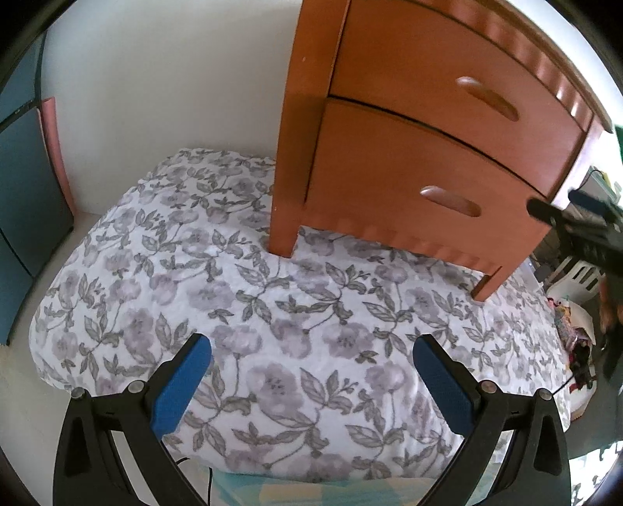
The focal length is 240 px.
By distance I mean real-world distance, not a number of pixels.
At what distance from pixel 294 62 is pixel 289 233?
0.818 ft

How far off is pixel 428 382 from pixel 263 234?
1.284 feet

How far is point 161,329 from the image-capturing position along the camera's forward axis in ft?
0.947

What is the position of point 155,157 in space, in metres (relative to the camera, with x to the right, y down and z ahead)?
(-0.573, -0.405, 0.679)

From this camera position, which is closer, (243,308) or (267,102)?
(243,308)

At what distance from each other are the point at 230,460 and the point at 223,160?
67.8 centimetres

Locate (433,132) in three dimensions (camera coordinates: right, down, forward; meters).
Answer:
(0.141, -0.154, 0.215)

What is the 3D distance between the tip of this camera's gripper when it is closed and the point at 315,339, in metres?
0.208

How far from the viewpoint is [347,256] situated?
43.7cm

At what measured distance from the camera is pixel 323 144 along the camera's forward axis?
0.813 feet

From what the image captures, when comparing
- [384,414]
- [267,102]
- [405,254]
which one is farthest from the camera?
[267,102]

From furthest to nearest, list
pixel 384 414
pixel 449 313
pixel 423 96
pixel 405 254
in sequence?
pixel 405 254 → pixel 449 313 → pixel 384 414 → pixel 423 96

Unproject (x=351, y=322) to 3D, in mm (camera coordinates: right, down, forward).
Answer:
(62, 83, 354)

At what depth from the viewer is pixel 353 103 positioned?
0.212 metres

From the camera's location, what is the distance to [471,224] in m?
0.293

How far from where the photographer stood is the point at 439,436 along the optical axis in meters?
0.249

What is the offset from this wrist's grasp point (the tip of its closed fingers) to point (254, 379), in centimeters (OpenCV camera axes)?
(-7.1, 10.9, 14.6)

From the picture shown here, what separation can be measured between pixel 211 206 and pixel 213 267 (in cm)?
16.6

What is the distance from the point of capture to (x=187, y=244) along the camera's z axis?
39.2 cm

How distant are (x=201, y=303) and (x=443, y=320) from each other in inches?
16.20

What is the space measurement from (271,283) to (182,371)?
0.963 ft

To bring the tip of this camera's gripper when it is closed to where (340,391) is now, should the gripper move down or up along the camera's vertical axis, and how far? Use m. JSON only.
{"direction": "down", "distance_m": 0.129}

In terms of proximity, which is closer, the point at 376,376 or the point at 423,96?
the point at 423,96

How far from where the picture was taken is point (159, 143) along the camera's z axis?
2.087 ft

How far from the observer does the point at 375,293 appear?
0.396m

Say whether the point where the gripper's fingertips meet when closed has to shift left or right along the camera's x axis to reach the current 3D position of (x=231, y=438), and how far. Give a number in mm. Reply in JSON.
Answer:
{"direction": "left", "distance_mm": 95}
